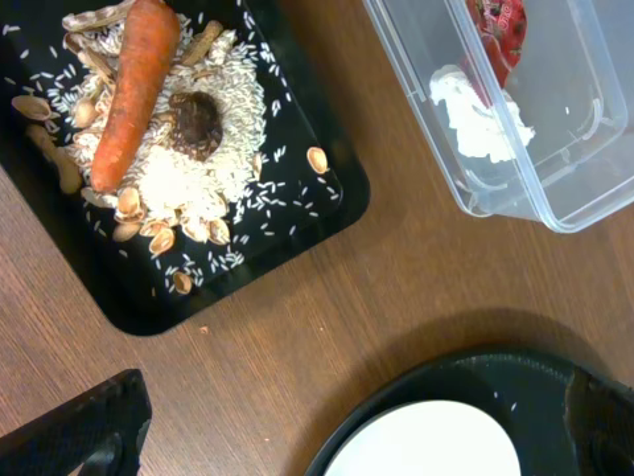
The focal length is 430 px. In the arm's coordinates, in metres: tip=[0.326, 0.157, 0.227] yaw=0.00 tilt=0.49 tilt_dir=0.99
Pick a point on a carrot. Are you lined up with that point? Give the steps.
Carrot: pixel (152, 25)
Spot straight below the gripper: (272, 268)
Error right in the picture ≈ -0.074 m
Error up in the picture ≈ 0.152 m
Picture right, in the arm's axes = (cos(yaw), sin(yaw)) = (cos(0.00), sin(0.00)) = (1.000, 0.000)
Picture up, in the arm's axes = (-sin(yaw), cos(yaw)) = (0.000, 1.000)
Move = error right · picture right + error up · picture up = -0.074 · (1.000, 0.000) + 0.152 · (0.000, 1.000) = (-0.074, 0.152) m
Goal = tip + move = (0.326, 0.157) + (-0.074, 0.152) = (0.252, 0.309) m
Distance to move = √((-0.074)² + 0.152²) = 0.169 m
Lined up (within 0.02 m)? 0.169 ≥ 0.02, so no
